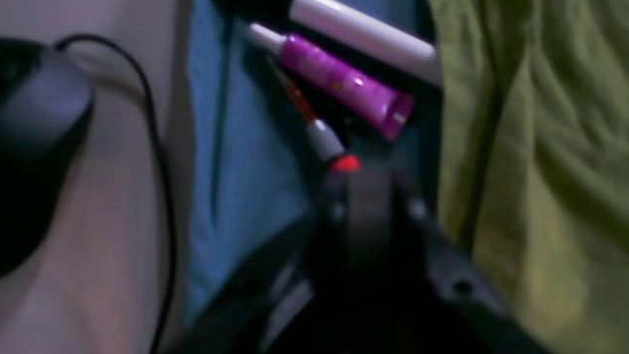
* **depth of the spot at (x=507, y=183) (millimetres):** 240
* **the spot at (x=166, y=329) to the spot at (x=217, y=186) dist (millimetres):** 68
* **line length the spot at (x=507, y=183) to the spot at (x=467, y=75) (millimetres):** 59
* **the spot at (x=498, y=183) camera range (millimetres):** 242
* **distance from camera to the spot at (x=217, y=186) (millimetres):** 252
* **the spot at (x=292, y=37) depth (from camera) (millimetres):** 266
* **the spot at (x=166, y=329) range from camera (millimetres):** 237
